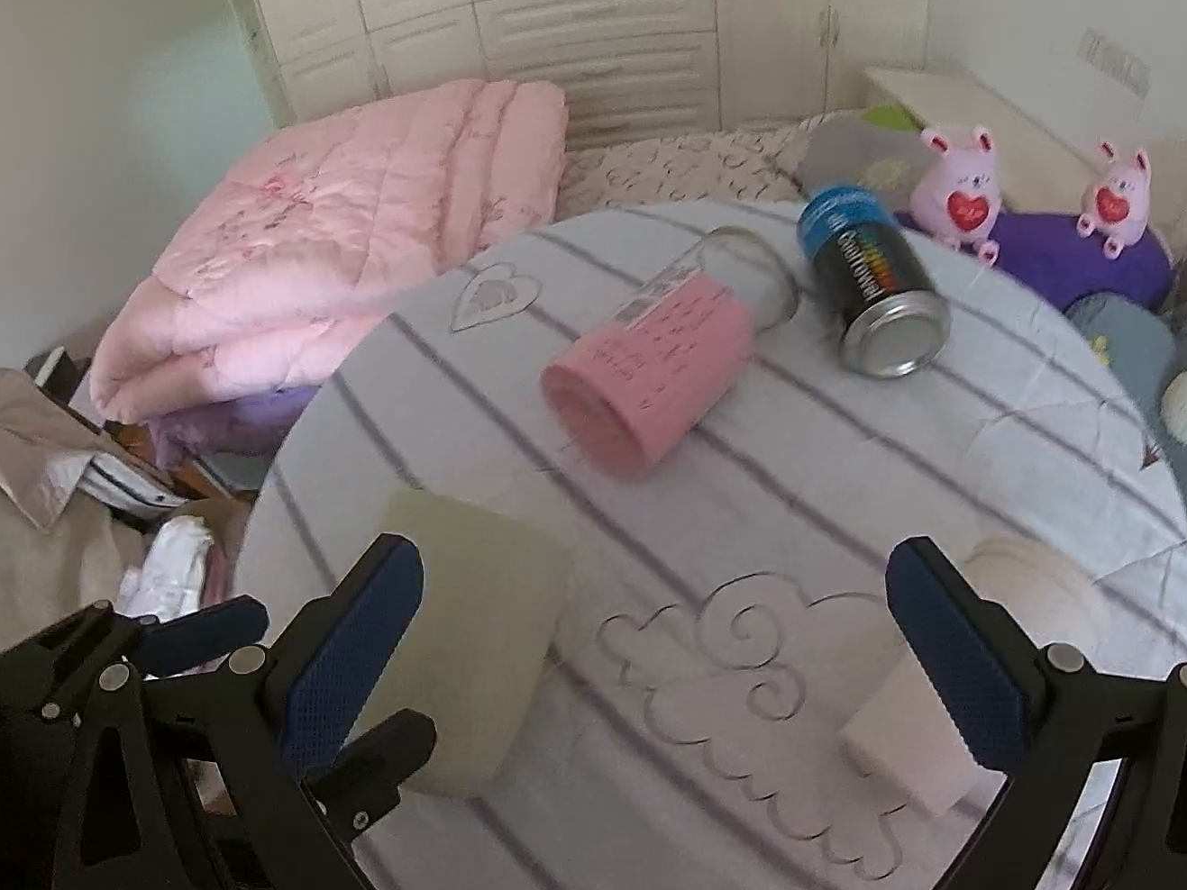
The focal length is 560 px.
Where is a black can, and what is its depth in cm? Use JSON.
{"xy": [884, 297], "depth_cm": 26.1}
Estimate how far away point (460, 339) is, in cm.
35.0
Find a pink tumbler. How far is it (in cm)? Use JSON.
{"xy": [643, 374], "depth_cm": 23.9}
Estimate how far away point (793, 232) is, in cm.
39.7
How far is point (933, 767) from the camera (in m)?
0.129
